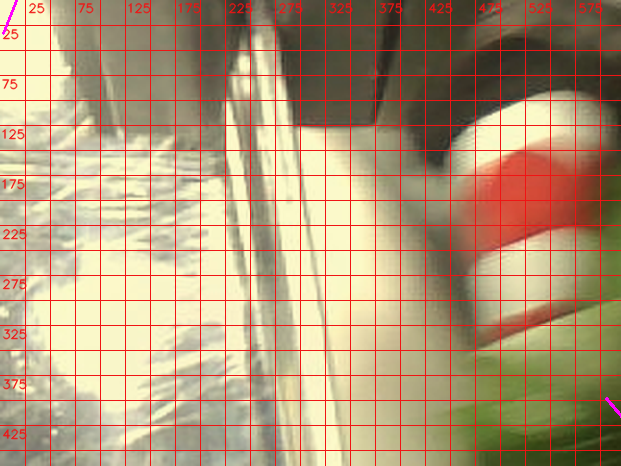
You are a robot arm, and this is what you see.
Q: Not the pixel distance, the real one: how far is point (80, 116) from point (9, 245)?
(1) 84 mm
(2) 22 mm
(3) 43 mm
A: 2
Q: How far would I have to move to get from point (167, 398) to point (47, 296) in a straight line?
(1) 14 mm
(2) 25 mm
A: 2
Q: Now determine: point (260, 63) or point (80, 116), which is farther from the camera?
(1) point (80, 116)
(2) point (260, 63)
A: 1
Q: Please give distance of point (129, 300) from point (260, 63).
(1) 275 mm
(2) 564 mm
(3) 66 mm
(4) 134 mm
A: 3
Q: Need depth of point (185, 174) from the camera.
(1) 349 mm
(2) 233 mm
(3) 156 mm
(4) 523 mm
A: 3
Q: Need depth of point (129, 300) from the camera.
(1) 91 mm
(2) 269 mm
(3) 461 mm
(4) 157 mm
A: 4
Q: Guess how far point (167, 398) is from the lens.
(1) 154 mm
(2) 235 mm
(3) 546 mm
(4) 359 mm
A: 1
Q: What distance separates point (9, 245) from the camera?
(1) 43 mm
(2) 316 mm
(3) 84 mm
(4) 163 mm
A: 4
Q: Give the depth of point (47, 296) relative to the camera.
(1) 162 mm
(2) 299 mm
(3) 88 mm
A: 1
